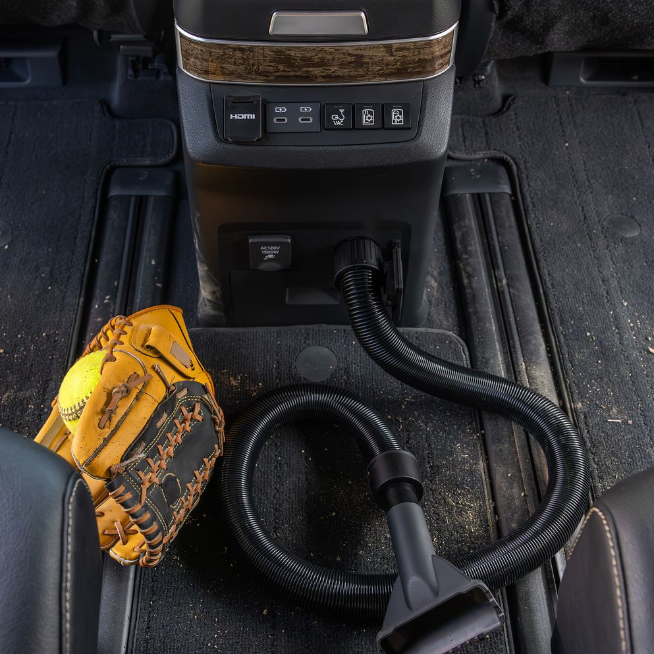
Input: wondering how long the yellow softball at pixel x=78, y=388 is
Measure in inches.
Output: About 3.5 in.
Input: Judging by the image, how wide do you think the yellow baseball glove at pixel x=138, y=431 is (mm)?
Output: The yellow baseball glove at pixel x=138, y=431: about 208 mm.
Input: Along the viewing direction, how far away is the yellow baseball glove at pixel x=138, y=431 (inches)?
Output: 43.8 in or so.
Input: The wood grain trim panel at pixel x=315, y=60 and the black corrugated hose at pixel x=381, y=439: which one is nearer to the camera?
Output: It looks like the wood grain trim panel is nearer.
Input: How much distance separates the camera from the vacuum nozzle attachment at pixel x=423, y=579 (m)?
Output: Maybe 1.048 m.
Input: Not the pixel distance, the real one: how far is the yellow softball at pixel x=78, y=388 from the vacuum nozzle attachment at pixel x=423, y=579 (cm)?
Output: My estimate is 42.3 cm.
